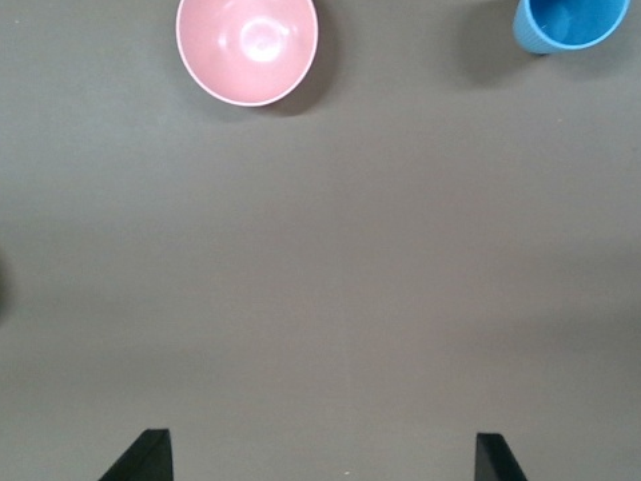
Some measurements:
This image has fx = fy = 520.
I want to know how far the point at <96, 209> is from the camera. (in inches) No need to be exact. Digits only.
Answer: 24
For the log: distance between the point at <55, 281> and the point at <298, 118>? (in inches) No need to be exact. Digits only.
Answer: 14
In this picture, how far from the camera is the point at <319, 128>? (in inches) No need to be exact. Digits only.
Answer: 22
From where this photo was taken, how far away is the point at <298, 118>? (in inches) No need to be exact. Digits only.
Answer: 22
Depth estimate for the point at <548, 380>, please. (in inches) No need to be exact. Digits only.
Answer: 22
